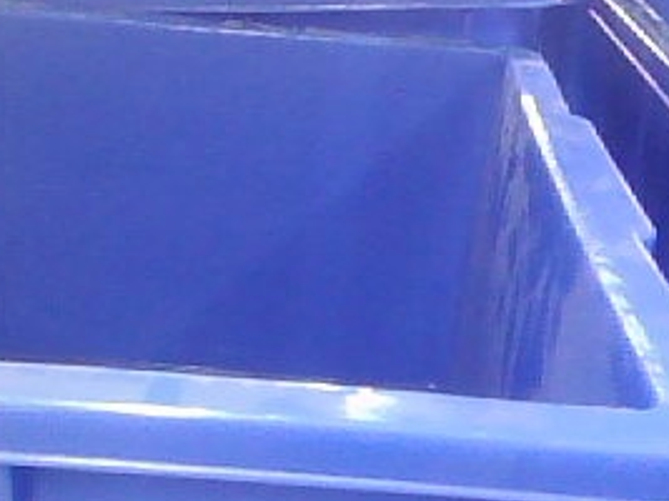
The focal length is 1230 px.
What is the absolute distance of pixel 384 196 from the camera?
562 millimetres

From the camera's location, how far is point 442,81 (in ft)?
1.786

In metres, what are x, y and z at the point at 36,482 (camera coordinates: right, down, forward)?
(-0.061, 0.048, 0.250)

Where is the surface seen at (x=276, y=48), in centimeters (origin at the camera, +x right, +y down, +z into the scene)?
(-2.5, -8.8, 54.3)

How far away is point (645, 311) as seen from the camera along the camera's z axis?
0.292 m

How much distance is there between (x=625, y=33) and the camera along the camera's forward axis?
0.574 meters

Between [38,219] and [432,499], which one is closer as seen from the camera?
[432,499]

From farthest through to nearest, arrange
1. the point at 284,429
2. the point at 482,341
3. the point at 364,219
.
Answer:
the point at 364,219 → the point at 482,341 → the point at 284,429

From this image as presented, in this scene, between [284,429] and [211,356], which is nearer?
[284,429]

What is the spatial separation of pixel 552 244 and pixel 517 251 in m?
0.066

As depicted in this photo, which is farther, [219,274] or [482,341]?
[219,274]

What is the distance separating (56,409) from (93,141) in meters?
0.334

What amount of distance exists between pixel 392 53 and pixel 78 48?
0.450ft

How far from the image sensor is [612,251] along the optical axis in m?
0.326

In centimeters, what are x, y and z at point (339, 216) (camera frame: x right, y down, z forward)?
(0.2, -1.5, 56.5)

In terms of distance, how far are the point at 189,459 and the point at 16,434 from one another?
0.034 m

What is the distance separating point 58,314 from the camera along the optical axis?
581mm

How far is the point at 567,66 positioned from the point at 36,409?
46.9 centimetres

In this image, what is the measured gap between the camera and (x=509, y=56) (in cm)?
53.7

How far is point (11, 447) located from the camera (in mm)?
241

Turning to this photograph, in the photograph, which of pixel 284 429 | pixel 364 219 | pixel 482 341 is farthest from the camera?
pixel 364 219

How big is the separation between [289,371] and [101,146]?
0.138 metres

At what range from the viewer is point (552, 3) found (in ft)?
1.854
